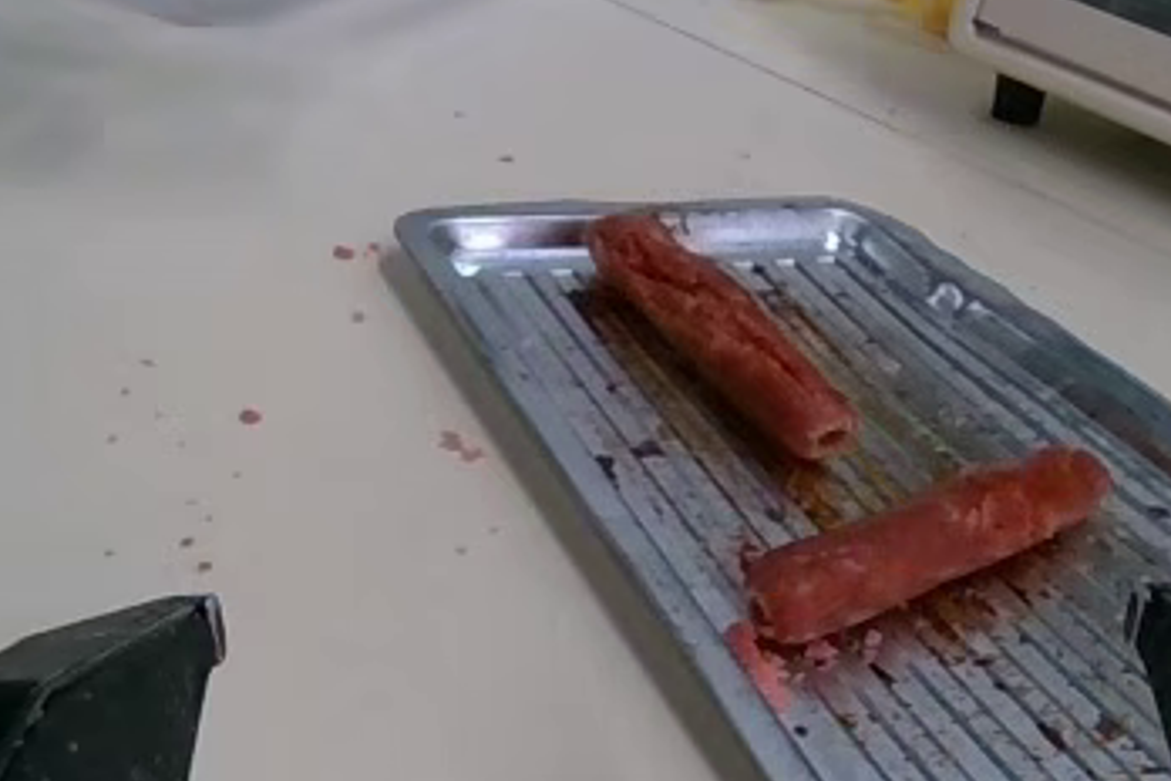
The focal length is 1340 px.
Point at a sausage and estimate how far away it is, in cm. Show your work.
Location: (704, 314)
Opposite edges: (690, 365), (753, 300)
Apparent span = sqrt((753 - 690)^2 + (365 - 300)^2) = 91 px
Real span: about 1.9 cm
Distance from the camera = focal length * real span / apparent span = 1340 * 1.9 / 91 = 28.0 cm
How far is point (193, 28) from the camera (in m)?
0.432
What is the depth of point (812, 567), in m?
0.219
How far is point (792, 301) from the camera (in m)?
0.338
